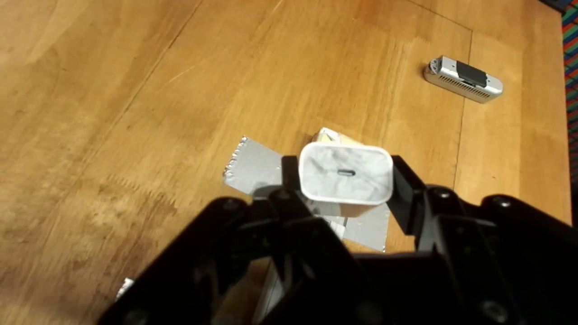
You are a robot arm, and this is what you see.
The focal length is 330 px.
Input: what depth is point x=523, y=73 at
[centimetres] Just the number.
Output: 44.6
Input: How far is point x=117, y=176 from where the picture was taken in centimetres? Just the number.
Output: 26.0
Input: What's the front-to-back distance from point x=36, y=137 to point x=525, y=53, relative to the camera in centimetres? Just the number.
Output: 20.9
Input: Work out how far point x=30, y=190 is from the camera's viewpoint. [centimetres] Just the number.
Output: 24.1
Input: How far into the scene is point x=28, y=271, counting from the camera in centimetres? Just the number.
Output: 22.3
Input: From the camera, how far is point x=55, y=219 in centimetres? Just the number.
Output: 23.8
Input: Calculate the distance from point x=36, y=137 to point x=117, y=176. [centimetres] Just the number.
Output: 6.7
